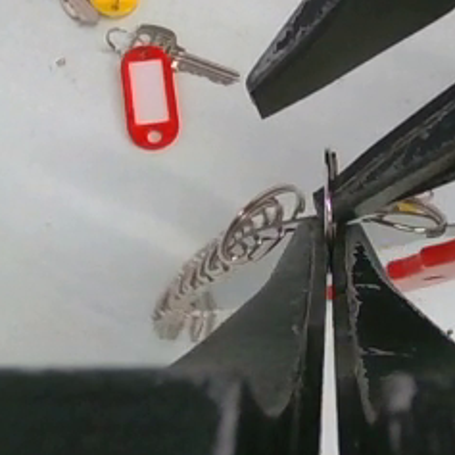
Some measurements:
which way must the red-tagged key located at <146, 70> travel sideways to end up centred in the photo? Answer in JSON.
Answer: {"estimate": "right"}
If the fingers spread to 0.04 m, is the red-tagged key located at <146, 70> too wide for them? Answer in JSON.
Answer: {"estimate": false}
